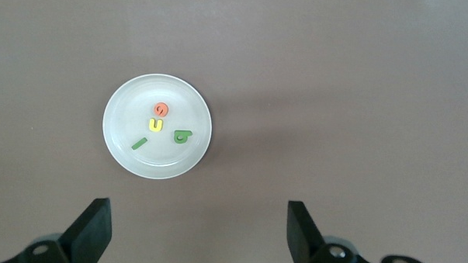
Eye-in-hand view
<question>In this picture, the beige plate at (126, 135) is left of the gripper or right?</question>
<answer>For the beige plate at (126, 135), it's left.</answer>
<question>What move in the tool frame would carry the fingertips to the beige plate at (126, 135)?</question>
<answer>You'd move 16.5 cm left, 5.9 cm down and 40.3 cm forward.</answer>
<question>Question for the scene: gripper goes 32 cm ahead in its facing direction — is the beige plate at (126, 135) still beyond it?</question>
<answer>Yes.</answer>
